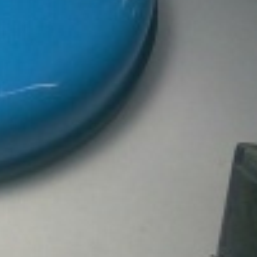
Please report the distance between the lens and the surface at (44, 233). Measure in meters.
approximately 0.150 meters
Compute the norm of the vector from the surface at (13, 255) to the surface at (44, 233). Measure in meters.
approximately 0.011 meters
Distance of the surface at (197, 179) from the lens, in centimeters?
approximately 16.8 centimeters
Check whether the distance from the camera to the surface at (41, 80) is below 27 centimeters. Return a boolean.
true
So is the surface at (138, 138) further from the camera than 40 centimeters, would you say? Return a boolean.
false
